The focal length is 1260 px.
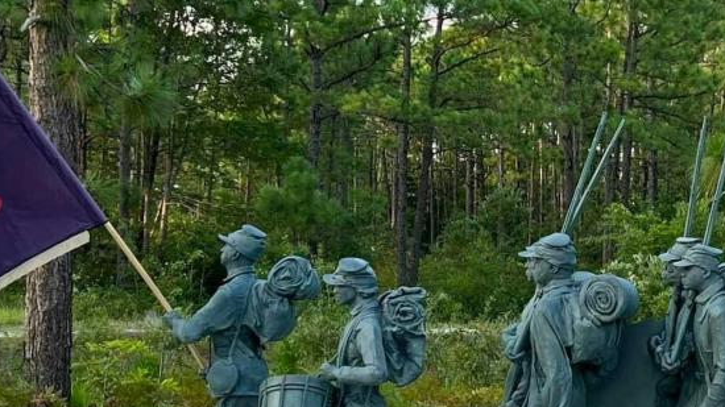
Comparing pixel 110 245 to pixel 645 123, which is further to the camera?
pixel 645 123

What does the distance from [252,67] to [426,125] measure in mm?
4209

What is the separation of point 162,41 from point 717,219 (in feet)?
47.8

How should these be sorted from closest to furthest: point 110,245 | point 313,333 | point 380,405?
point 380,405
point 313,333
point 110,245

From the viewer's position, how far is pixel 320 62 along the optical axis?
27.3m

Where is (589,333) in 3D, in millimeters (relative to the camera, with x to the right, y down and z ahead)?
(1265, 725, 6931)

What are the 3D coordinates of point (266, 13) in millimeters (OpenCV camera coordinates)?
(-1920, -3815, 25597)

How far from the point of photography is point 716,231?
49.1 ft

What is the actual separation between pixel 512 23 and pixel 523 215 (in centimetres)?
1369

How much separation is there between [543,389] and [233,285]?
187 centimetres

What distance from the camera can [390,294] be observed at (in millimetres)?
7059

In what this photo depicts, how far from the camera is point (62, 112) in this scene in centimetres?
1144

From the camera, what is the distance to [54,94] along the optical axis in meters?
11.4

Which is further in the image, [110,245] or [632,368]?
[110,245]

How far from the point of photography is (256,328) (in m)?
7.35

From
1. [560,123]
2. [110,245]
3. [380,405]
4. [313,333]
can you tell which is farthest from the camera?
[560,123]

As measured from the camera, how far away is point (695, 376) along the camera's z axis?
7054 mm

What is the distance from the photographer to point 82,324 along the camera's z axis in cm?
1563

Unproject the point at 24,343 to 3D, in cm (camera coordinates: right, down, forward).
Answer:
(-309, 128, 1152)

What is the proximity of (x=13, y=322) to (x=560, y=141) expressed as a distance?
20936 mm

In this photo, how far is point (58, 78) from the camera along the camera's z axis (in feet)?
36.4

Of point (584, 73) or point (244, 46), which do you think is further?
point (584, 73)

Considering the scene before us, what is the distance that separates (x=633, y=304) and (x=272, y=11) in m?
19.3
